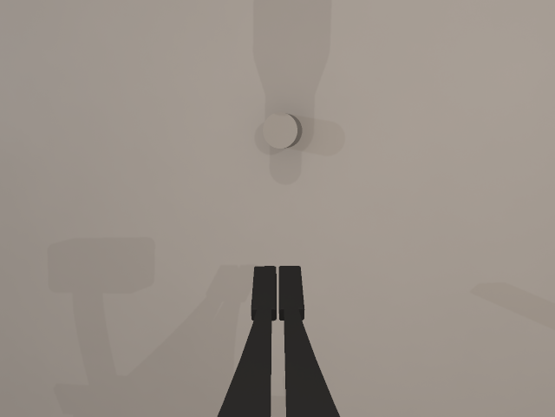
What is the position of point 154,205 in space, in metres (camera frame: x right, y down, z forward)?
(-0.092, -0.002, 0.269)

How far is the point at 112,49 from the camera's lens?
25.3 cm

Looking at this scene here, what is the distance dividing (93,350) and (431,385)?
0.273m

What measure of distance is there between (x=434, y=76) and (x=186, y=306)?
0.766 ft

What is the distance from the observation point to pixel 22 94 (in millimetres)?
278

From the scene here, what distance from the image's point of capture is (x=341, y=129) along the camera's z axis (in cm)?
22.7

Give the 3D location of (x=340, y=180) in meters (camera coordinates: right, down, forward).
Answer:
(0.041, -0.018, 0.233)

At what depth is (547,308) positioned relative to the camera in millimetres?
218

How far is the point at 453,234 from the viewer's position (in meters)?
0.223

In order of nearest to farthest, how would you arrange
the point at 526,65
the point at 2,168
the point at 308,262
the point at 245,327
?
the point at 526,65
the point at 308,262
the point at 245,327
the point at 2,168

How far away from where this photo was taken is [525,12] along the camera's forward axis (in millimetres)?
193

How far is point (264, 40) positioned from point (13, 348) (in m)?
0.352

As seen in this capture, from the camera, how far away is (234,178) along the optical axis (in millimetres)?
250

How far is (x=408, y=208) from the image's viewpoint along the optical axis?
22.6 centimetres

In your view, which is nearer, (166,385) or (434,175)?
(434,175)

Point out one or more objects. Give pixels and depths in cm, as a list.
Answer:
- cap [282,130]: 21.9 cm

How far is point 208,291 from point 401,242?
0.144 metres

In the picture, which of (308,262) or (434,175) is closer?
(434,175)
